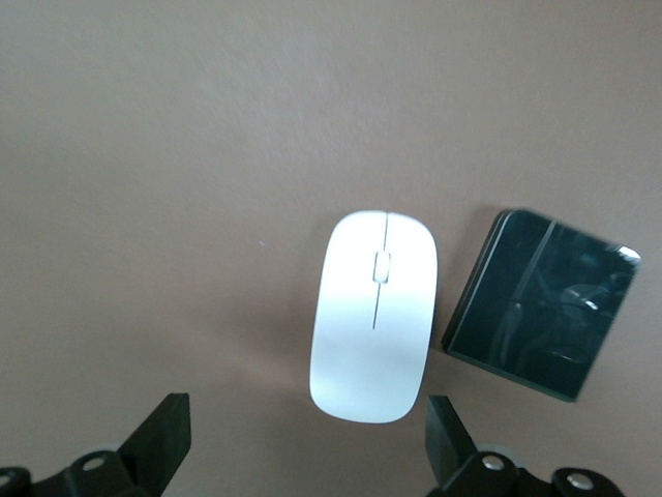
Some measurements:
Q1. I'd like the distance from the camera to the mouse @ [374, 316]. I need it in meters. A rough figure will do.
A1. 0.20

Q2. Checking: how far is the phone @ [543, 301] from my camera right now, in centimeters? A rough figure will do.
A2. 20

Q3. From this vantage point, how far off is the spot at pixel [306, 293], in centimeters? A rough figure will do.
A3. 23

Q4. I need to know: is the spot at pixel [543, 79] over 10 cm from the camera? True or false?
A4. true

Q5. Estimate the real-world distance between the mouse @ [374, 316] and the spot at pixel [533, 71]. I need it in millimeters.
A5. 152

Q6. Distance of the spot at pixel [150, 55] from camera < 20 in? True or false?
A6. true

